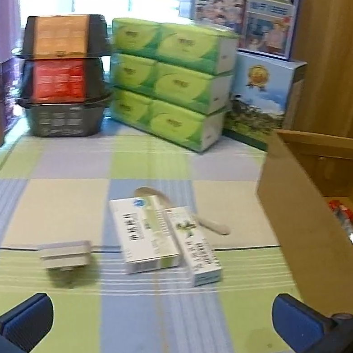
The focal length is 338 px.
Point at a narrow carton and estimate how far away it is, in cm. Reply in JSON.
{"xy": [200, 250], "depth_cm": 42.9}
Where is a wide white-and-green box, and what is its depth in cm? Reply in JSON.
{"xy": [145, 235], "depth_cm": 44.6}
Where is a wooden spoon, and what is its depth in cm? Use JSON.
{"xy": [211, 223], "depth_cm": 50.3}
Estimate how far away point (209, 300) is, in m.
0.400
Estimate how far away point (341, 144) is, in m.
0.522
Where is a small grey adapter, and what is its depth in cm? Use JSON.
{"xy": [66, 255], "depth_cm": 37.3}
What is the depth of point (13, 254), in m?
0.425
